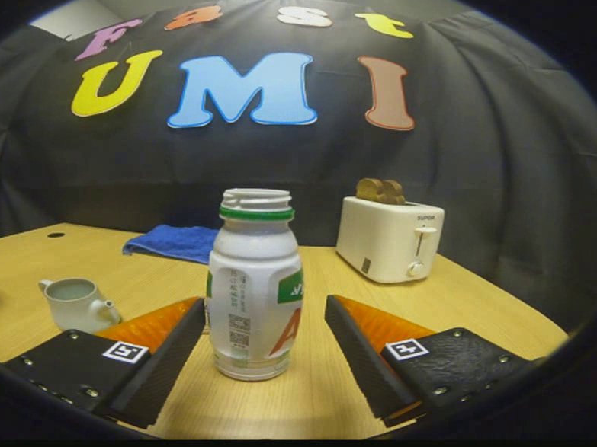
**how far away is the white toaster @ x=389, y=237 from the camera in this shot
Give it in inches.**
About 14 in from the camera.

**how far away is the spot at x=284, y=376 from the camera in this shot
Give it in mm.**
Somewhere near 164 mm.

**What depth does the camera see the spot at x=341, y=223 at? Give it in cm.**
It's roughly 51 cm from the lens.

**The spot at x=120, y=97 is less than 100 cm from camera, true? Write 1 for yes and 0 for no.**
1

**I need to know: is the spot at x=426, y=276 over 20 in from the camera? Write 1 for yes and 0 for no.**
0

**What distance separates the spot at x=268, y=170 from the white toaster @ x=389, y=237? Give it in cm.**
Roughly 34 cm.

